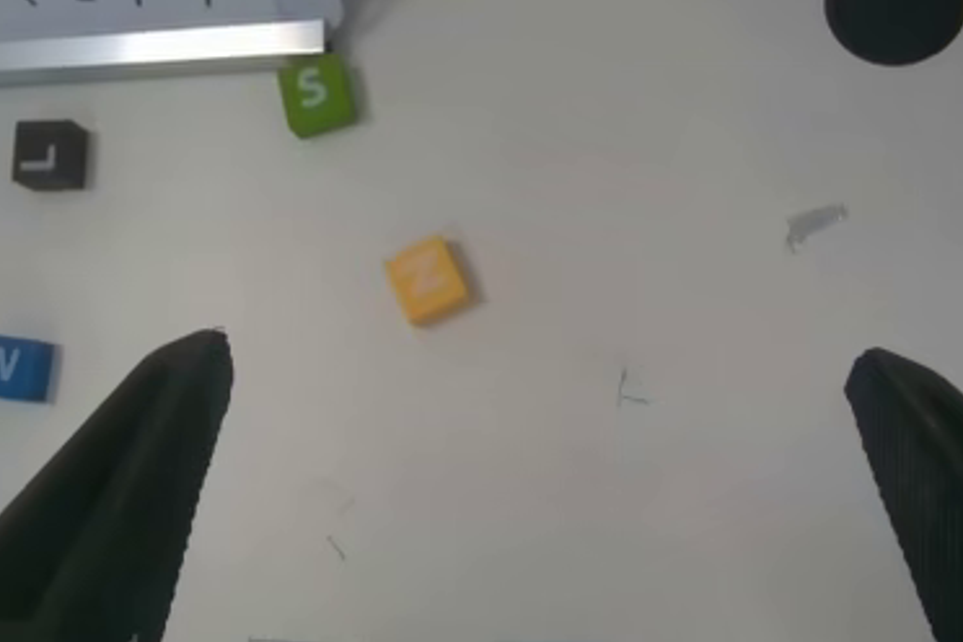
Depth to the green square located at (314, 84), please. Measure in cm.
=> ~37.8 centimetres.
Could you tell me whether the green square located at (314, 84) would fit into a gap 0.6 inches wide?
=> No.
